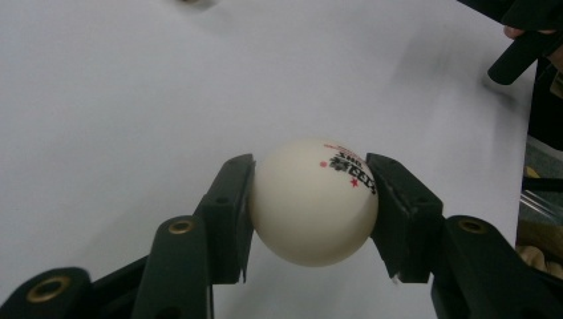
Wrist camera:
Seen from the camera, the spot at pixel 129,277 lies at a depth of 3 inches.
The spot at pixel 156,215 lies at roughly 6 inches from the camera.
Relative to the camera, the spot at pixel 145,156 sits at a depth of 6 inches.
The spot at pixel 352,208 is at a depth of 3 inches.
In the depth comparison of the spot at pixel 296,41 and the spot at pixel 505,88, the closer one is the spot at pixel 296,41.
The spot at pixel 283,200 sits 3 inches from the camera.
